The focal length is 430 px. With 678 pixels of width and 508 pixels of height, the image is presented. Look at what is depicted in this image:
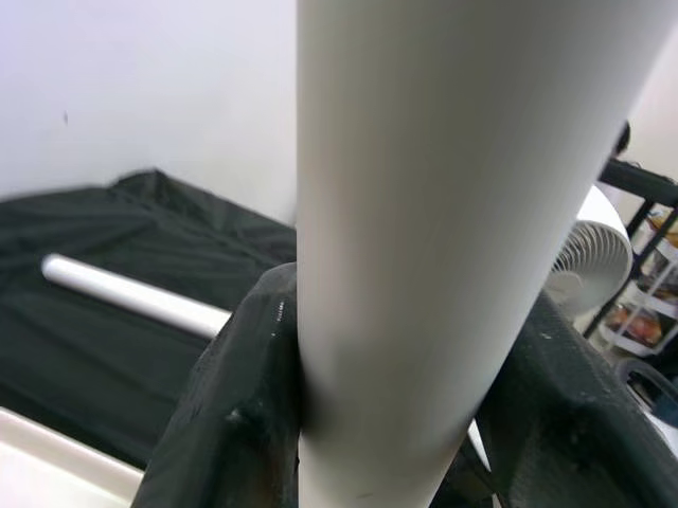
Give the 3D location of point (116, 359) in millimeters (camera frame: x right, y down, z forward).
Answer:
(-206, 92, 376)

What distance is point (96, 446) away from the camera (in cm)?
30.3

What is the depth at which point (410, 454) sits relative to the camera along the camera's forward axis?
0.230ft

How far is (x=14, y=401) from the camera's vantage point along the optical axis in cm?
31.3

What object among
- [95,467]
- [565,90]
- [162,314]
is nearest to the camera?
[565,90]

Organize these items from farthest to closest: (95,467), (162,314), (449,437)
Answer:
(162,314)
(95,467)
(449,437)

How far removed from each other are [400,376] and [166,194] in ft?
2.227

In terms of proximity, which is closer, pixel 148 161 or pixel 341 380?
pixel 341 380

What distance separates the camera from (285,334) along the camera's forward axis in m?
0.066

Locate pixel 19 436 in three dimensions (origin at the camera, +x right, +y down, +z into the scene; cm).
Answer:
(-21.4, 11.8, 27.5)

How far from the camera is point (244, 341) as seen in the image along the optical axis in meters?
0.063

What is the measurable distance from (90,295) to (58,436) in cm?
17.2

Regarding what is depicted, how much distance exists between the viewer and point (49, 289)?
1.364 ft

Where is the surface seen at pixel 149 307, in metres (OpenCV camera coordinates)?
(-0.197, 0.052, 0.424)

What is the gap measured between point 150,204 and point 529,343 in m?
0.641

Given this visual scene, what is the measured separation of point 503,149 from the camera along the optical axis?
0.053 m

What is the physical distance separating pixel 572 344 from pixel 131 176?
69.2 cm

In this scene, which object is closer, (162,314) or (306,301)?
(306,301)

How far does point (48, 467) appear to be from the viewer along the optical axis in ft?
0.873

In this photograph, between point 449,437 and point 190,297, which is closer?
point 449,437

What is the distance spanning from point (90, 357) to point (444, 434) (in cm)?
39.0

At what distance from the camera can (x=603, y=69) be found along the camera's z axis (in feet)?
0.163

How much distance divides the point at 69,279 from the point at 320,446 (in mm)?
447
